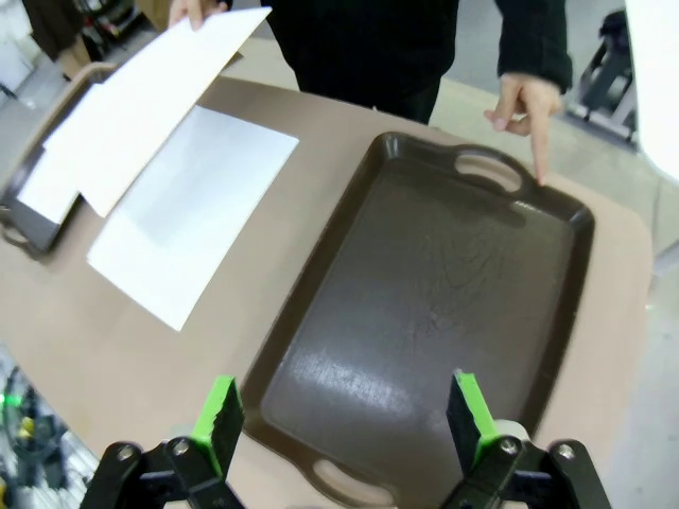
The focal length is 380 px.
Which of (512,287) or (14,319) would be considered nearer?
(512,287)

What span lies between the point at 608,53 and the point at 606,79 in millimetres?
139

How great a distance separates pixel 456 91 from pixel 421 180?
1.505 metres

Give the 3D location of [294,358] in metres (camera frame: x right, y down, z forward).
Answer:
(-0.051, 0.098, 0.398)

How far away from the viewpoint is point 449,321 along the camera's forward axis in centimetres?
39.0

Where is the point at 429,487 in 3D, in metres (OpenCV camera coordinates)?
(0.087, 0.220, 0.333)

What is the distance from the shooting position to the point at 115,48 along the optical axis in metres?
2.202

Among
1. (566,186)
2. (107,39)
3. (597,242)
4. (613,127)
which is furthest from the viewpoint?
(107,39)

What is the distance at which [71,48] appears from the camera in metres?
1.456

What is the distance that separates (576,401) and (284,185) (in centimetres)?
43.7

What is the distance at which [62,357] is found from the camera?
441mm

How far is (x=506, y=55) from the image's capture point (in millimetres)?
377

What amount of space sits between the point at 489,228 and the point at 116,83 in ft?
1.712

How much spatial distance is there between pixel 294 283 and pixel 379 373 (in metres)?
0.129

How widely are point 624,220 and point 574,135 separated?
147.5 centimetres

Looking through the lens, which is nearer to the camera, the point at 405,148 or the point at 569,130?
the point at 405,148

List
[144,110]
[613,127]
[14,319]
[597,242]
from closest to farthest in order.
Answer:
[144,110], [597,242], [14,319], [613,127]

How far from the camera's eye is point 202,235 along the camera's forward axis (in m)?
0.472

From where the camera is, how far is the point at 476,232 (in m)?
0.419

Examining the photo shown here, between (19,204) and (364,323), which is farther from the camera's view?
(19,204)

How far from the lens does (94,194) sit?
1.103 ft

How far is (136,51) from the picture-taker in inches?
82.99

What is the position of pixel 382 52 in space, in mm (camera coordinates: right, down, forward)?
(67, -361, 573)
